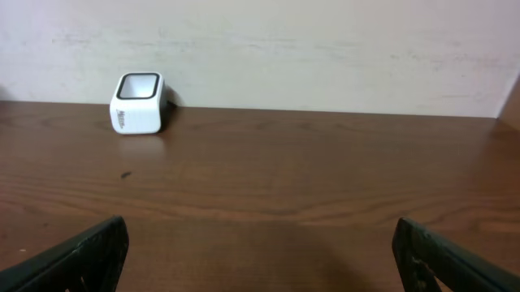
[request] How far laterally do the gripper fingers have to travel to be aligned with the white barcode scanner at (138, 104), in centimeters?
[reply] 21.6 cm left
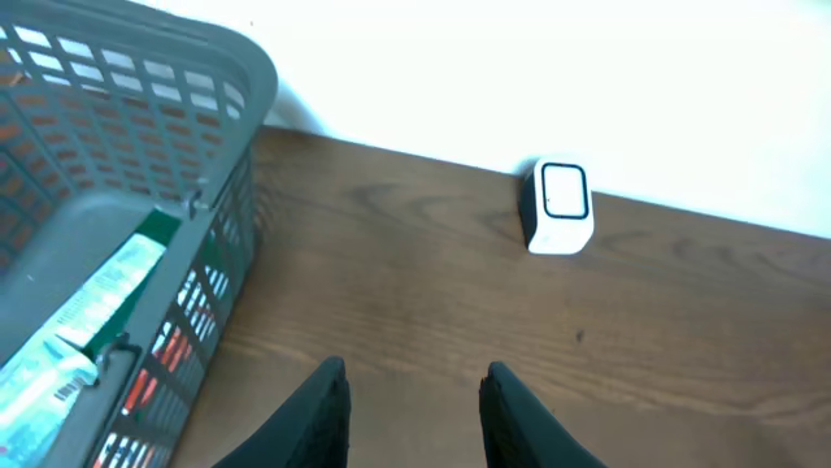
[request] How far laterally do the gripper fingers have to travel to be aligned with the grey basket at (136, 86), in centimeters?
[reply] 25.8 cm left
